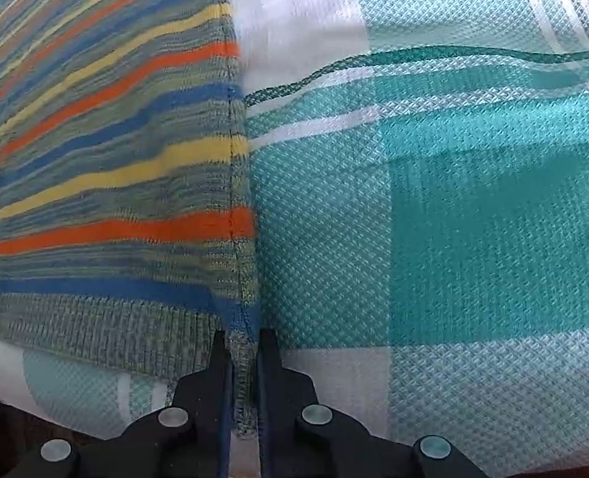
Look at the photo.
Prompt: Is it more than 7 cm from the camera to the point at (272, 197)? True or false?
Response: True.

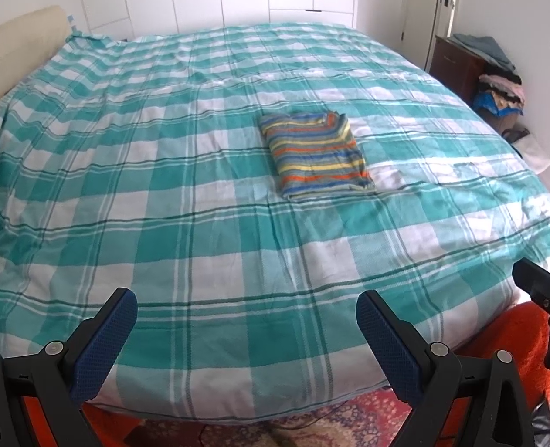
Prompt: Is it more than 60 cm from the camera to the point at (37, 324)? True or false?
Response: False.

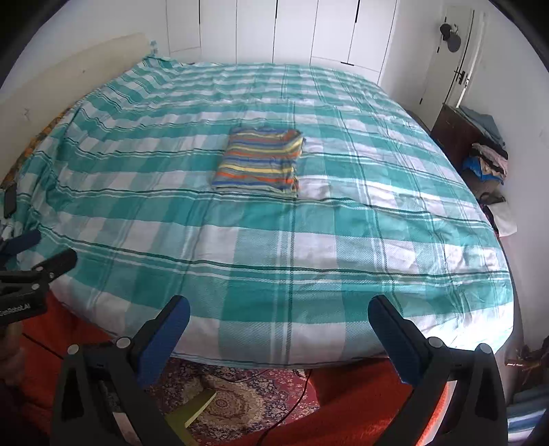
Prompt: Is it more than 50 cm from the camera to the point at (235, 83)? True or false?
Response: True.

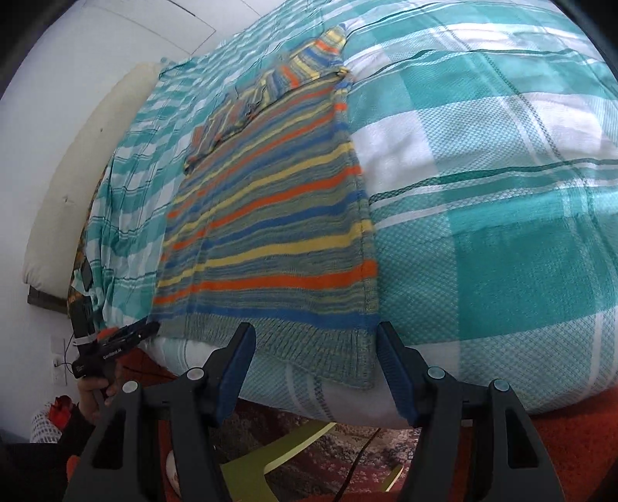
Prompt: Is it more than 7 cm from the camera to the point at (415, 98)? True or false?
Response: True.

